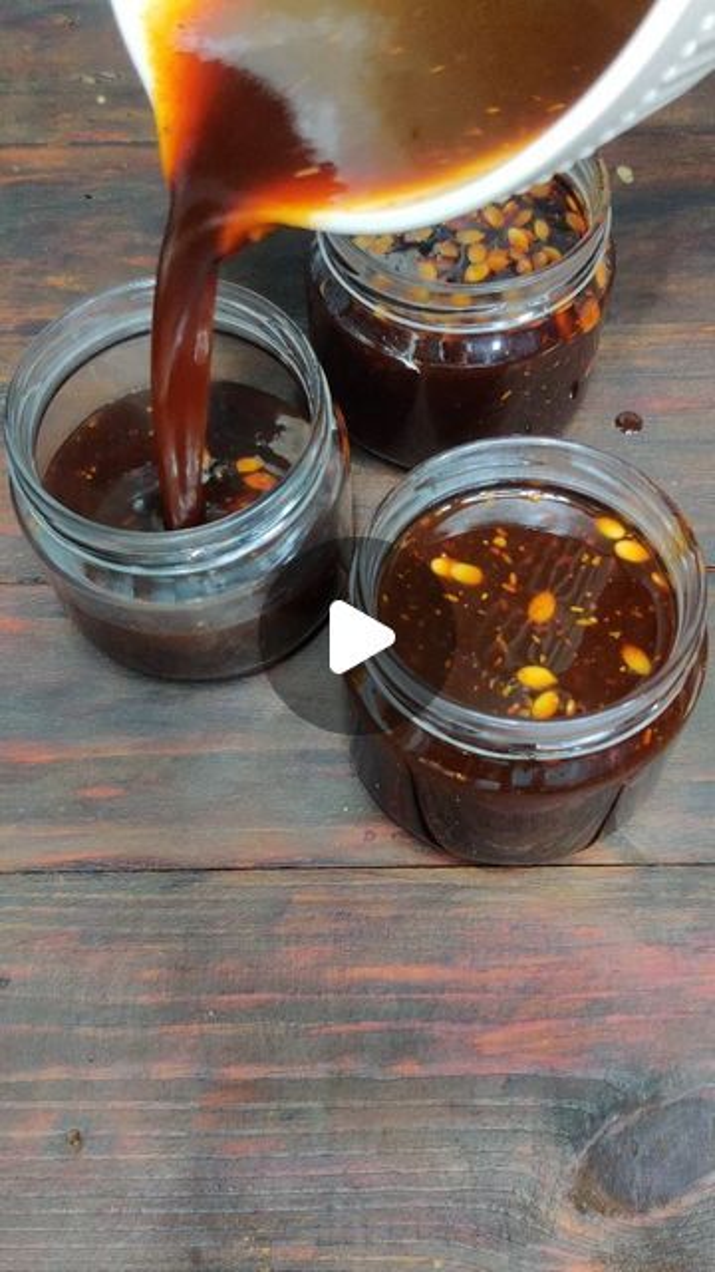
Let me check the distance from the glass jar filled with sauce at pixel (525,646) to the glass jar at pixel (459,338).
0.090 m.
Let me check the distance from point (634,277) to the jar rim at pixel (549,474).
0.101 m.
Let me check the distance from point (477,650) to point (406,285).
0.101 m.
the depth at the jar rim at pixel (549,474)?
0.581 m.
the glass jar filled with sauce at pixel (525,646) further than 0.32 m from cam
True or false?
True.
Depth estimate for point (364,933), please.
0.565 m.
